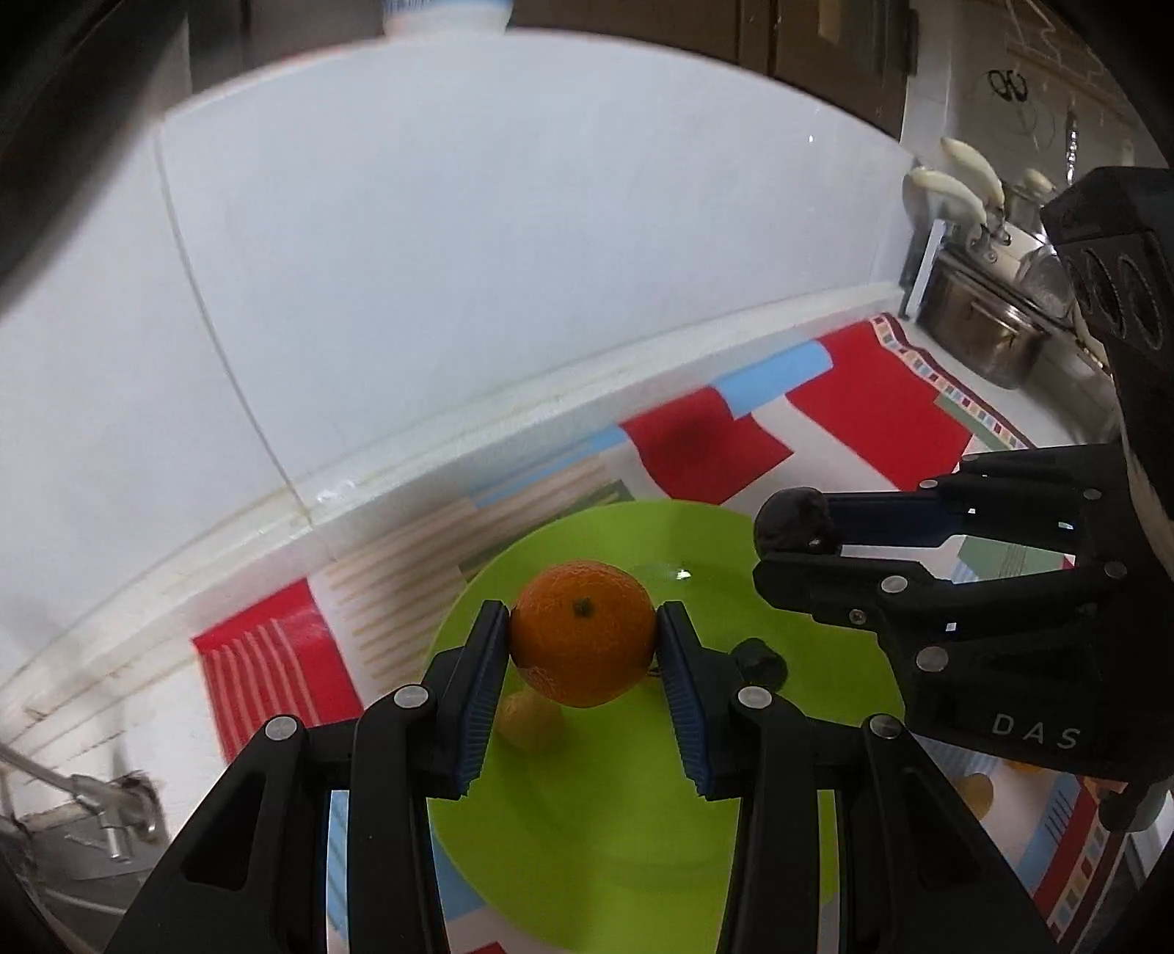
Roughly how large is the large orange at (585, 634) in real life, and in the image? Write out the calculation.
Real size ≈ 3.5 cm
Edge pixels: (510, 634), (655, 634)
Apparent size = 655 − 510 = 145 px
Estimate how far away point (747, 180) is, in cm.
22.3
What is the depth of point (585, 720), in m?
0.174
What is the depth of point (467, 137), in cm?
13.3
